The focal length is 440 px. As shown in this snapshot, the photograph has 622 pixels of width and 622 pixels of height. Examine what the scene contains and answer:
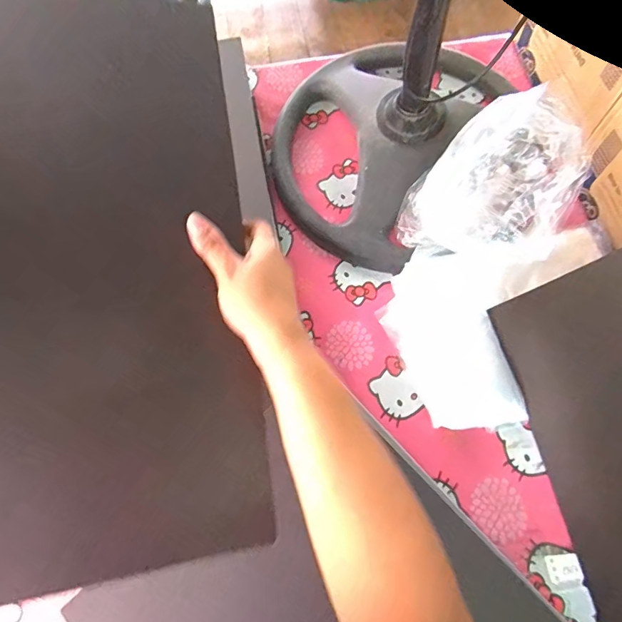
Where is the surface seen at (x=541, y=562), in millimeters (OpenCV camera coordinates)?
(255, 278, 482)

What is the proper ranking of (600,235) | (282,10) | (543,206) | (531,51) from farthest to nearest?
(282,10) > (531,51) > (600,235) > (543,206)

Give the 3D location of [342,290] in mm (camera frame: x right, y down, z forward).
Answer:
(44, -29, 615)

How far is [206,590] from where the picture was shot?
490 millimetres

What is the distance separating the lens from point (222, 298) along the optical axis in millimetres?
347

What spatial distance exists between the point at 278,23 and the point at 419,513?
1.405m

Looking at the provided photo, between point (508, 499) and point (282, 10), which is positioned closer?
point (508, 499)

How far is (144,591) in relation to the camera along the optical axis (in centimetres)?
48.9

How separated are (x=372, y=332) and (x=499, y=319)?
16.3 centimetres

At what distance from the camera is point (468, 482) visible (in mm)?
516

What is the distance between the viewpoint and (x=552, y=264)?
0.609 metres

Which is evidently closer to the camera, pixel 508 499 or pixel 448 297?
pixel 508 499

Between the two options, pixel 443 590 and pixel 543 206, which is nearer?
pixel 443 590

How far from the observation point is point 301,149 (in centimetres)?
69.7

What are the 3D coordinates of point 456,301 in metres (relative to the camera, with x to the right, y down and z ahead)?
(0.196, -0.013, 0.589)

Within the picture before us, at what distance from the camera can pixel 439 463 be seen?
0.525 m

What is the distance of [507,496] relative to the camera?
510mm

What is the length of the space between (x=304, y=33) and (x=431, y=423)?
122.1 centimetres

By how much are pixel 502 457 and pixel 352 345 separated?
22.5cm

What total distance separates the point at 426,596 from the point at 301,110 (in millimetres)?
683

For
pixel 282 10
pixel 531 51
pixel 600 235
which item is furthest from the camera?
pixel 282 10

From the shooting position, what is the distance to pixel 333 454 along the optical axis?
0.305 meters

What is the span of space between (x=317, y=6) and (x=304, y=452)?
4.619 ft
